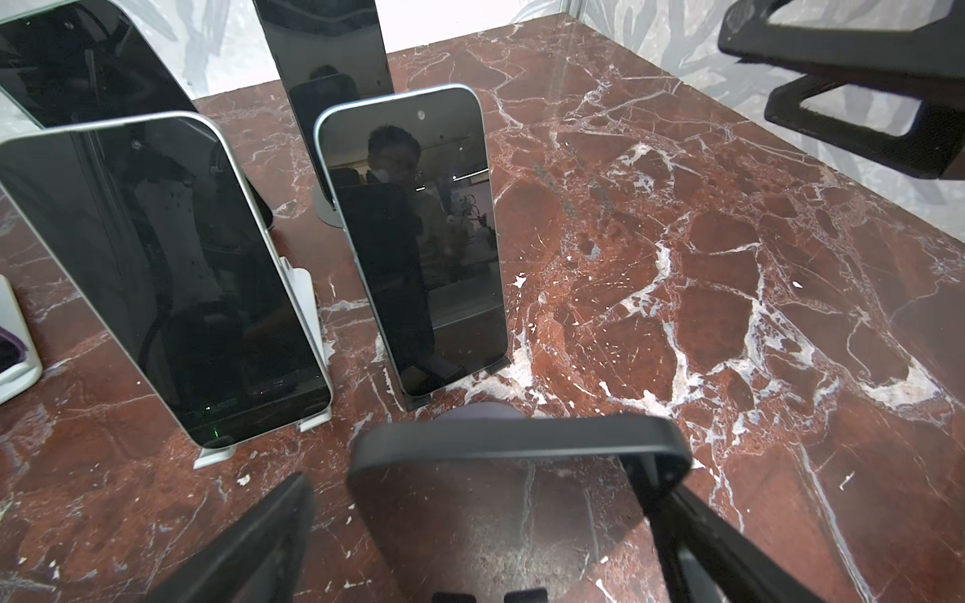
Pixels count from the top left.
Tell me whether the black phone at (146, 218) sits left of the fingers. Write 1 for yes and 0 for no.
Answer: 1
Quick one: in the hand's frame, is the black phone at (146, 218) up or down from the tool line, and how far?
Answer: up by 5.5 cm
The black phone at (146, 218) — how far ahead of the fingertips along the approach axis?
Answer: 7.4 cm
